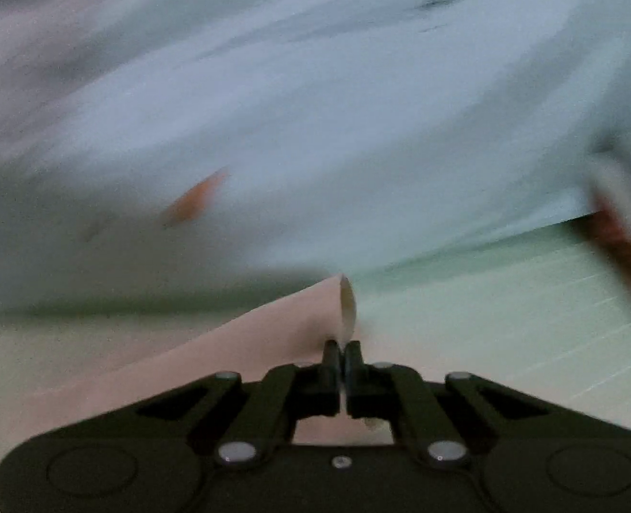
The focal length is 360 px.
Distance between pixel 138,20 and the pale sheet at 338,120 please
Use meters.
around 0.216 metres
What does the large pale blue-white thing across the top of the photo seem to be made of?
fabric
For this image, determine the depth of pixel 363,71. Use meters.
around 0.281 metres
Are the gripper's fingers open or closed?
The fingers are closed, with their tips together.
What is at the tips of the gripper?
a pinkish piece of cloth
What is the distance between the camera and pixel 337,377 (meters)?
around 0.098 metres
